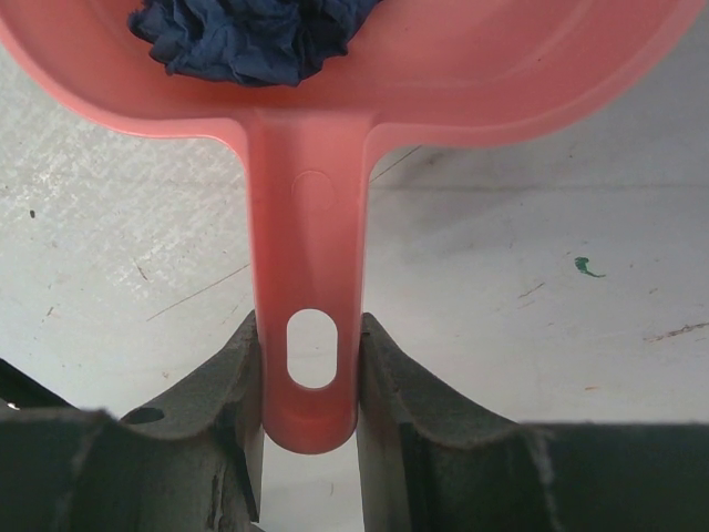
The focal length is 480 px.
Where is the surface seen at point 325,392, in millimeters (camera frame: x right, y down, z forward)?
(-8, 32, 122)

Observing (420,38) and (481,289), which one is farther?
(481,289)

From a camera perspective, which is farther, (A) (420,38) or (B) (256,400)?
(A) (420,38)

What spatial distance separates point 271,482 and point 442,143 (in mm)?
239

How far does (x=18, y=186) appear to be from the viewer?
162mm

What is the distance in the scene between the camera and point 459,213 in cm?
15.4

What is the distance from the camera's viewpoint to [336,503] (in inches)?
11.03

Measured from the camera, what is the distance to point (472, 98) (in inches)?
4.56

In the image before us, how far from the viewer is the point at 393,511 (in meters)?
0.070

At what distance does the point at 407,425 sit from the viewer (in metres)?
0.067

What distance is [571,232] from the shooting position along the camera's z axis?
0.509 feet

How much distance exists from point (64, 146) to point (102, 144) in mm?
14

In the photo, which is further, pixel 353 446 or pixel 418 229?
pixel 353 446

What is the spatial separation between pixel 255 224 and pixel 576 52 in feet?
0.267

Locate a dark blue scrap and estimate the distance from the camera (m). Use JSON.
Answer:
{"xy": [249, 39], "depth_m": 0.104}

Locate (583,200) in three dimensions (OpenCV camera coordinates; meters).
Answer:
(0.068, -0.020, 0.148)

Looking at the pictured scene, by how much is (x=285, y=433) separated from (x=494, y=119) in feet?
0.296

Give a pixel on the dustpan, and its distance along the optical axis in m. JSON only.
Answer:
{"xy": [305, 200], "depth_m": 0.108}

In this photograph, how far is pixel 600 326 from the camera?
17.8cm
